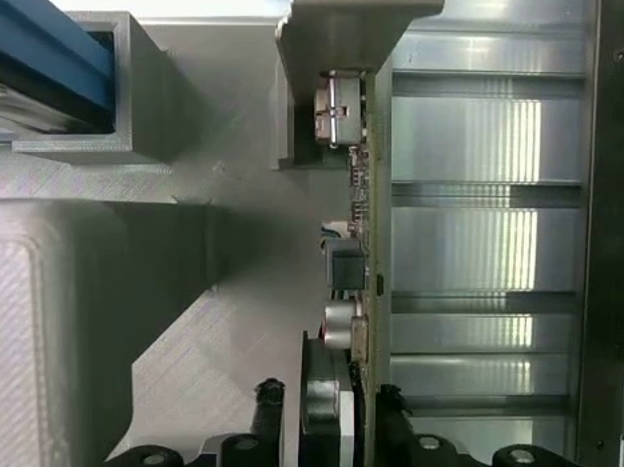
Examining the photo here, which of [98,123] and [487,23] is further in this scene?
[487,23]

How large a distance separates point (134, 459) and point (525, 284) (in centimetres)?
15.1

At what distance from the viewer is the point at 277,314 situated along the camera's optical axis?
18.8cm

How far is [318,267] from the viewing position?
0.188 metres

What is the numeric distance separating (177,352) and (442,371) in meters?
0.098

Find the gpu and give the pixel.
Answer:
(348, 252)

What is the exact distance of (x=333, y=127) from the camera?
0.107 meters

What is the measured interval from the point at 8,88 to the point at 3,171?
93 mm

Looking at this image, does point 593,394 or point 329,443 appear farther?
point 593,394

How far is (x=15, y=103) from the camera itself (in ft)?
0.363

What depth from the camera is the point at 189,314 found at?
0.613ft

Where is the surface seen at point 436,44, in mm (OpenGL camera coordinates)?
(44, 68, -189)

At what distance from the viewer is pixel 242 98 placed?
0.604ft

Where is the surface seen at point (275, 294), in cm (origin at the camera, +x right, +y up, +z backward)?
(-1.3, -2.2, -18.8)

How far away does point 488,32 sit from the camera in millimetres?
190

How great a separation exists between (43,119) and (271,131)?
7.7 centimetres

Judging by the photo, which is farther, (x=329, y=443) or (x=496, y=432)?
(x=496, y=432)

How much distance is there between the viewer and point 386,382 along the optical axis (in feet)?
0.634
